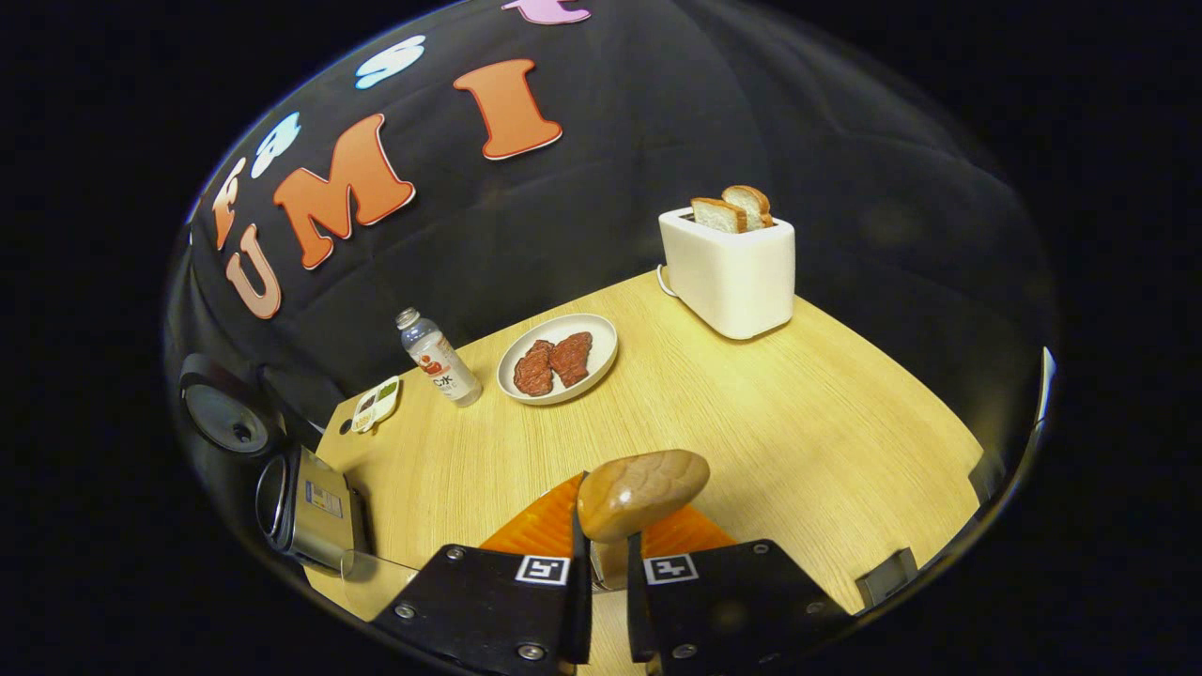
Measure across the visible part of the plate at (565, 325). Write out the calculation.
Real size ≈ 20.6 cm
Edge pixels: (501, 389), (616, 331)
Size in the image = sqrt((616 - 501)^2 + (389 - 331)^2) = 129 px
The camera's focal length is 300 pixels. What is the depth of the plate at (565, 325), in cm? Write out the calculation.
Depth = focal length * real size / size in the image = 300 * 20.6 / 129 = 47.9 cm
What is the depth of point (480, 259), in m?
0.562
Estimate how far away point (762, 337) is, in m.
0.379
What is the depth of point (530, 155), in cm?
45.5
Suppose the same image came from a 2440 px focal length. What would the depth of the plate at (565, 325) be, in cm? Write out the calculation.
Depth = focal length * real size / size in the image = 2440 * 20.6 / 129 = 389.6 cm
